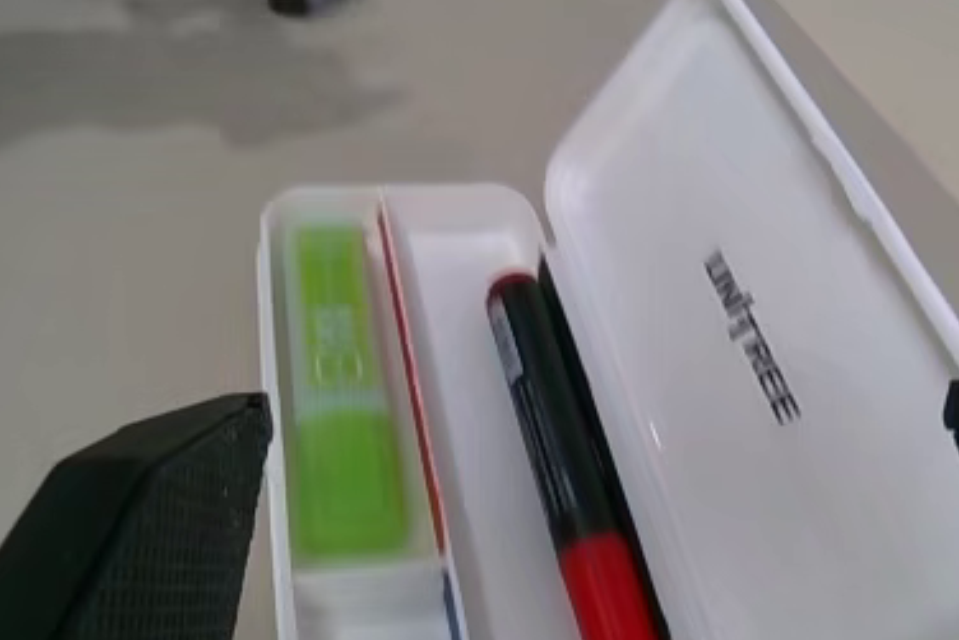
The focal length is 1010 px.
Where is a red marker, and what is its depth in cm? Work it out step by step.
Pixel: (592, 549)
Edges: (539, 488), (597, 470)
Size in the image = sqrt((597 - 539)^2 + (488 - 470)^2) = 61 px
True size ≈ 1.5 cm
Depth = focal length * true size / size in the image = 1010 * 1.5 / 61 = 24.8 cm
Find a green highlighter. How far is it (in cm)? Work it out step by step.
Pixel: (350, 516)
Edges: (293, 396), (385, 388)
Size in the image = sqrt((385 - 293)^2 + (396 - 388)^2) = 92 px
True size ≈ 2.4 cm
Depth = focal length * true size / size in the image = 1010 * 2.4 / 92 = 26.3 cm
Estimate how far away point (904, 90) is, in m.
0.46
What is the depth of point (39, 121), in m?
0.35
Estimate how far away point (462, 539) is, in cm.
25.5
